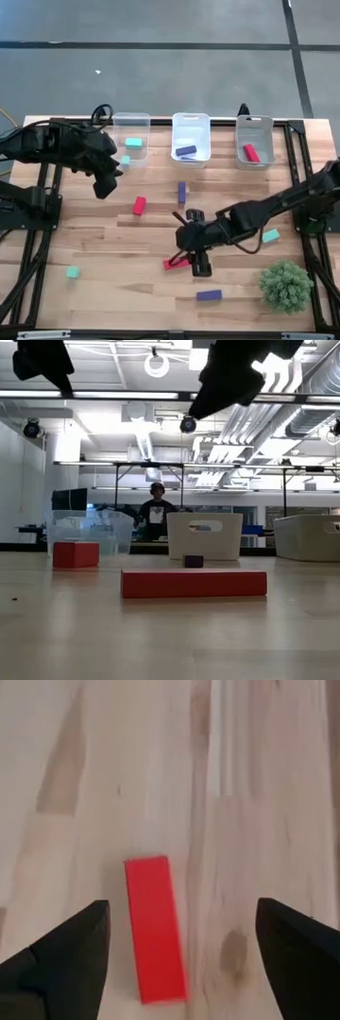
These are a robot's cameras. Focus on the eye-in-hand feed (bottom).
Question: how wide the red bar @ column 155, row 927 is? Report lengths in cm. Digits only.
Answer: 2.9

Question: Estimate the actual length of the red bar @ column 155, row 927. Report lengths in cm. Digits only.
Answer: 9.0

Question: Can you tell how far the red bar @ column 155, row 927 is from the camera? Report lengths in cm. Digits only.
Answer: 23.1

